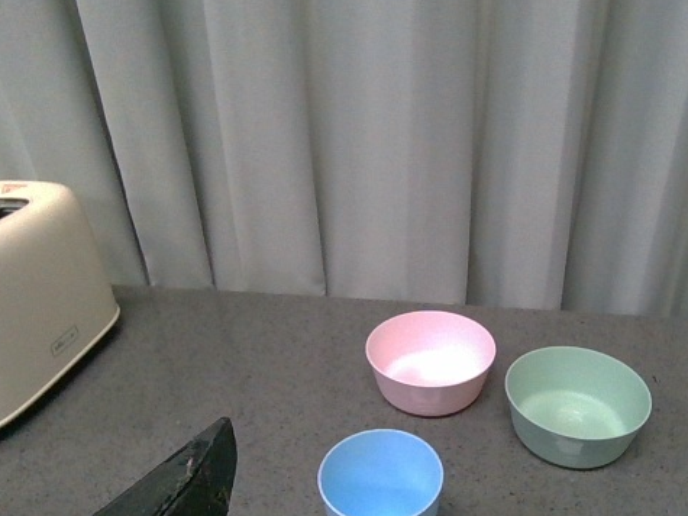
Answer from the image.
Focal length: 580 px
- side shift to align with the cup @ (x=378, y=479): Left: 33 mm
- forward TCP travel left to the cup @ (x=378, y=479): 211 mm
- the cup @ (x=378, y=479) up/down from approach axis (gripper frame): Down: 237 mm
